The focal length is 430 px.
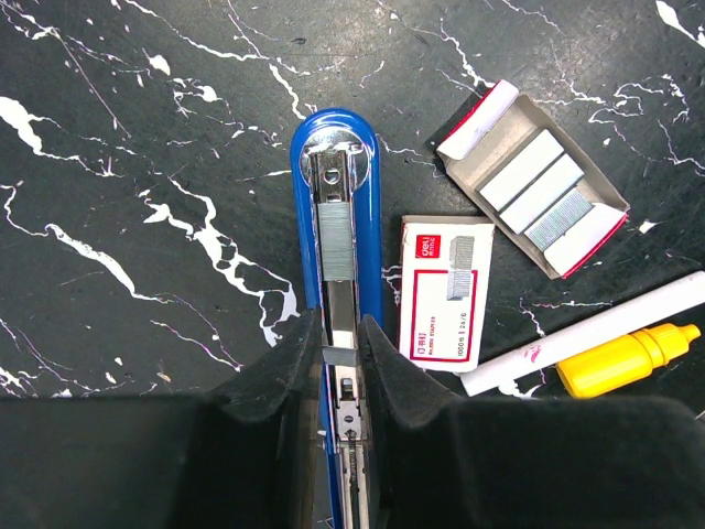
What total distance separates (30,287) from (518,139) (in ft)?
0.77

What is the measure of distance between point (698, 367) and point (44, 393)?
33.4 cm

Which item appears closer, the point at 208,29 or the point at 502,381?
the point at 208,29

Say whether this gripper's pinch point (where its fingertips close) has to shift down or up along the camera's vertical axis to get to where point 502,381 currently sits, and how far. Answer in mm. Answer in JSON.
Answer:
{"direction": "down", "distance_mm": 36}

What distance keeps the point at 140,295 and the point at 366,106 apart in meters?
0.14

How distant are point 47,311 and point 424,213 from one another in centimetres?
18.8

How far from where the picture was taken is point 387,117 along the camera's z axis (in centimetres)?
17.8

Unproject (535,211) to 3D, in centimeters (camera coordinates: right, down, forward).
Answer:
(8.0, -2.3, 17.9)

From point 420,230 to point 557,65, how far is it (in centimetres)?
8.5

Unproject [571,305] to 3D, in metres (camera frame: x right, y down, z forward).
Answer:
(0.106, 0.018, 0.201)

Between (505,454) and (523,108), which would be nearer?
(505,454)

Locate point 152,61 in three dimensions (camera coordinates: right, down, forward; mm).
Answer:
(-78, -84, 174)

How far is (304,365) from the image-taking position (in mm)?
95

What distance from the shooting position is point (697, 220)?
18.7 centimetres

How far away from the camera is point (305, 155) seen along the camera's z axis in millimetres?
171

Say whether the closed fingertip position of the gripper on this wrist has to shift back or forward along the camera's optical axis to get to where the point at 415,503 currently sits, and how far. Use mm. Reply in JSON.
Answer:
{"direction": "back", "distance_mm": 101}

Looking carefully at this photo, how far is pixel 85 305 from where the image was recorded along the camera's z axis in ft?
0.69

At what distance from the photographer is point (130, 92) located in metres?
0.18

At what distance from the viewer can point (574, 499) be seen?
0.03 m

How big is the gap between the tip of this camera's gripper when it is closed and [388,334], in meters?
0.07

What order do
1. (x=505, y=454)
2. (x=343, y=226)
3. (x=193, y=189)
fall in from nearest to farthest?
1. (x=505, y=454)
2. (x=343, y=226)
3. (x=193, y=189)

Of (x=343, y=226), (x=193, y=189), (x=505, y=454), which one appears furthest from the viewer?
(x=193, y=189)

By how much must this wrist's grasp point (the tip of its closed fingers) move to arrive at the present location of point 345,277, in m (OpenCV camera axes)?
(0.002, -0.015, 0.020)

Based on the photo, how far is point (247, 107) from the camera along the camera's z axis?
0.585 feet

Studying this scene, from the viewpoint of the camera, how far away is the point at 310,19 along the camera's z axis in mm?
168

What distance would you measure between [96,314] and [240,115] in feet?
0.40

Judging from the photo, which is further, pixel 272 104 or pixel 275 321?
pixel 275 321
